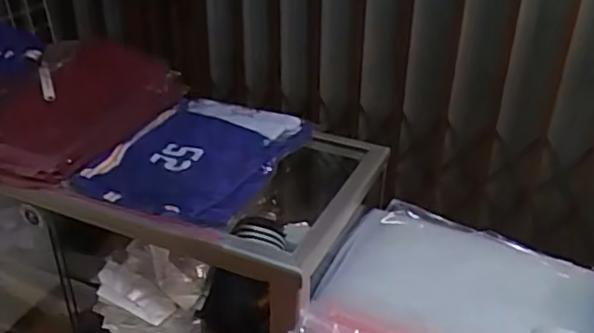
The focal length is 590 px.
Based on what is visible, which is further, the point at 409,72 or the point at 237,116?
the point at 409,72

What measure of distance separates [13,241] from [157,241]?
0.399 meters

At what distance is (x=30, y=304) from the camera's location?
123.1 centimetres

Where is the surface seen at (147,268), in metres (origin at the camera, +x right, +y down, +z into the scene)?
(-0.236, 0.161, 0.922)

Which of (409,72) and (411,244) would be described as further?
(409,72)

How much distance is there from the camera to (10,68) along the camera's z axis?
1094 millimetres

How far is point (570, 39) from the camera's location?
61.77 inches

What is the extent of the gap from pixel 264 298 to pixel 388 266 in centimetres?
19.8

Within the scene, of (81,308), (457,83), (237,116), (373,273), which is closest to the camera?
(373,273)

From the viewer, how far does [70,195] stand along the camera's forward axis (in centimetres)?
83.7

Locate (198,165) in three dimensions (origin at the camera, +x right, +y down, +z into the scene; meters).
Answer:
(-0.151, -0.002, 0.897)

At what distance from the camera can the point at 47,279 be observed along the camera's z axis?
1187 mm

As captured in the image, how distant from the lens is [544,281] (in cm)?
86.6

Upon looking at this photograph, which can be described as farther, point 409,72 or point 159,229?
point 409,72

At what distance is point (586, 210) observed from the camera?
1723 millimetres

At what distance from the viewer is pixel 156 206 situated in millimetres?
810

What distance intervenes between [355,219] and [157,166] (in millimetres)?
314

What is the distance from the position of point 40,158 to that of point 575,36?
53.44 inches

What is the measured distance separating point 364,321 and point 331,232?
5.24 inches

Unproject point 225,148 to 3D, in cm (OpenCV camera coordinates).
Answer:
(-11.5, -2.9, 94.8)

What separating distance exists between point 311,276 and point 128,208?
26.9cm

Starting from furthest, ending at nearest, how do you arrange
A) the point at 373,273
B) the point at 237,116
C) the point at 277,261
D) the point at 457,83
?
the point at 457,83, the point at 237,116, the point at 373,273, the point at 277,261

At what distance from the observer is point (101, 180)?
872 mm
